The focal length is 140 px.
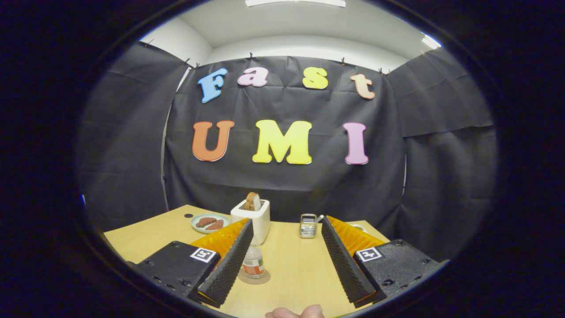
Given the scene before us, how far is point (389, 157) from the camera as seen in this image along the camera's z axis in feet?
2.609

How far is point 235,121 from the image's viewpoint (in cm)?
89.3

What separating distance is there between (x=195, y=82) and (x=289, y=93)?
95.9 centimetres

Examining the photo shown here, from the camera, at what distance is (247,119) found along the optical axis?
34.91 inches

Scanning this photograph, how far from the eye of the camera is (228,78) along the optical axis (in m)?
0.947

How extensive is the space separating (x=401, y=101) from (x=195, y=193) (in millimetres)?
1771

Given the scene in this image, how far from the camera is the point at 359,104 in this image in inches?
33.64

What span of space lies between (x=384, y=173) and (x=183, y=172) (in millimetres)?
1404

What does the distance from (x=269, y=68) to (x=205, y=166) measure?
3.314 feet

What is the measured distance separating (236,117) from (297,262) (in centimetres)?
97.8

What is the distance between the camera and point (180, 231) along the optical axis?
45.5 centimetres

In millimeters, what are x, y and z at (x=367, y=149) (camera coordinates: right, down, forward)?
(512, -106, 811)

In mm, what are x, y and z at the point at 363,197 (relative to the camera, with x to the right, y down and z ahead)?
(476, 235, 785)

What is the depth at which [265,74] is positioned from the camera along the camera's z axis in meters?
0.926

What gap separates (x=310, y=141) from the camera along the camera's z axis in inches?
32.82

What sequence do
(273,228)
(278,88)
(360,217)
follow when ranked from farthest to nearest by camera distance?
(278,88)
(360,217)
(273,228)

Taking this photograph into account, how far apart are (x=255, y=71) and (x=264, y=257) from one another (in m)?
1.371

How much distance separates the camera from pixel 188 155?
0.890m

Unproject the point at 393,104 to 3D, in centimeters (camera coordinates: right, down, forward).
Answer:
(86.8, -56.0, 83.7)

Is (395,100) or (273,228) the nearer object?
(273,228)

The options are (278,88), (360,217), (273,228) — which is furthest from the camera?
(278,88)

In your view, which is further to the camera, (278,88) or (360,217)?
(278,88)
